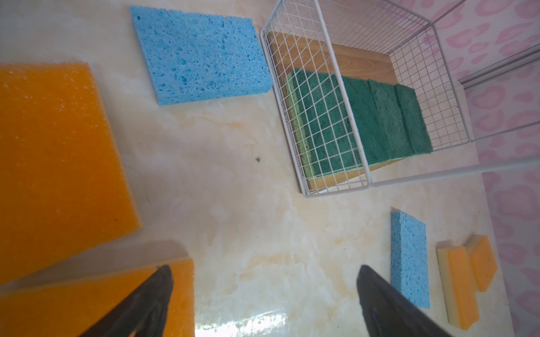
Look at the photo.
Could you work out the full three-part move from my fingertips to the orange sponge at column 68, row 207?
Left: 11.6 cm, up: 1.7 cm, forward: 3.1 cm

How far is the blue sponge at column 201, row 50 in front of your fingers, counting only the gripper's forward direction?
About 14.5 cm

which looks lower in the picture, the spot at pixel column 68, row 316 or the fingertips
The spot at pixel column 68, row 316

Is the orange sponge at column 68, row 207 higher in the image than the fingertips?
Yes

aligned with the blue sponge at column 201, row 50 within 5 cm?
No

